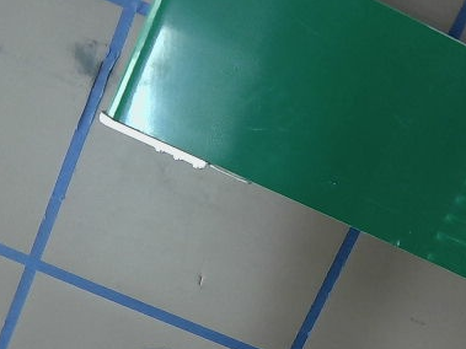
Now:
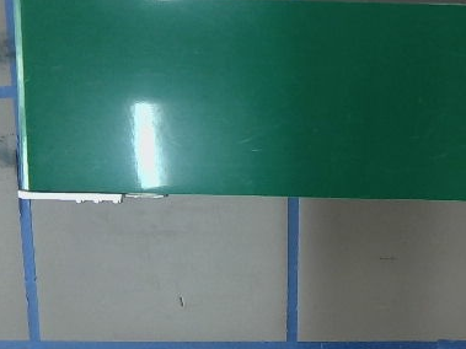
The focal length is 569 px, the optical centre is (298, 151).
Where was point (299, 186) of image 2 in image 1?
[387, 230]
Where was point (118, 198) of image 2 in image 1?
[201, 165]
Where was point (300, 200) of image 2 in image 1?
[362, 233]
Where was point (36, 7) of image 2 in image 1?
out of view
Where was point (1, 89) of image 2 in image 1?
out of view
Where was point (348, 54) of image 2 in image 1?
out of view
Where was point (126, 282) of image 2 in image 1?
[153, 238]
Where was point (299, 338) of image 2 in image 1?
out of view
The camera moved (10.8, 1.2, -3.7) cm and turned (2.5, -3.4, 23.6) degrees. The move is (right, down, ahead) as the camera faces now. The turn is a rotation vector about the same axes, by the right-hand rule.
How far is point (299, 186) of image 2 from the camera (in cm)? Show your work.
Match in image 1: (387, 230)
Lens distortion: small
With the camera's turn undone = (387, 230) rotated by (-2.5, 3.4, -23.6) degrees = (451, 206)
Disparity in x = 451 − 299 = 152 px
Pixels from centre = 451 − 298 = 153 px
Depth = (focal length × move right − pixels from centre × move ahead) / disparity = (569 × 10.8 − 153 × (-3.7)) / 152 = (6145.2 − (-566.1)) / 152 = 6711.3 / 152 = 44.2 cm
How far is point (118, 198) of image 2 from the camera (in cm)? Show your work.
Match in image 1: (201, 165)
Lens distortion: small
With the camera's turn undone = (201, 165) rotated by (-2.5, 3.4, -23.6) degrees = (253, 220)
Disparity in x = 253 − 118 = 135 px
Pixels from centre = 253 − 298 = -45 px
Depth = (focal length × move right − pixels from centre × move ahead) / disparity = (569 × 10.8 − (-45) × (-3.7)) / 135 = (6145.2 − 166.5) / 135 = 5978.7 / 135 = 44.3 cm
